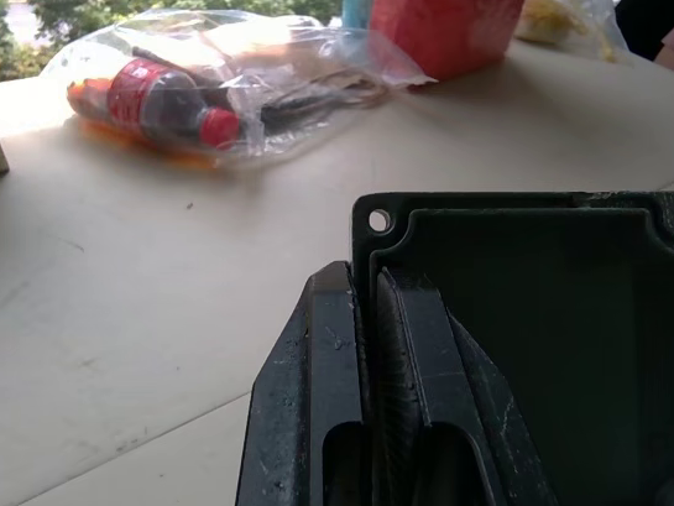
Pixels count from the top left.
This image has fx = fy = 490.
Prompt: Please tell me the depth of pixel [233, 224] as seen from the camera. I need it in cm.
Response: 33.7 centimeters.

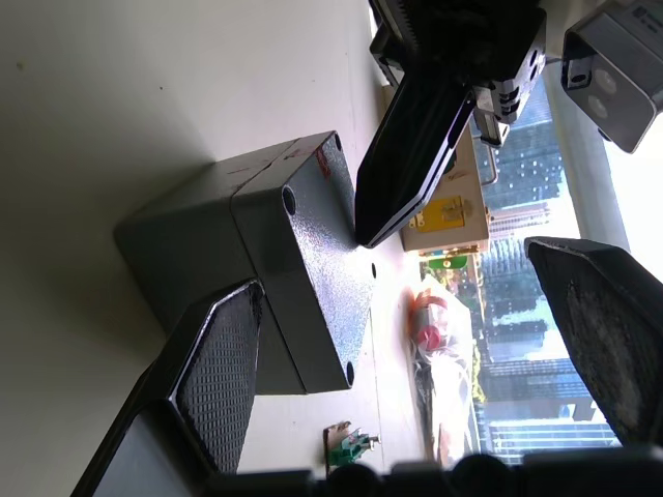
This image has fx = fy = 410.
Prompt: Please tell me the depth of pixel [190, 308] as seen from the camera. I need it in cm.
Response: 7.9 centimeters.

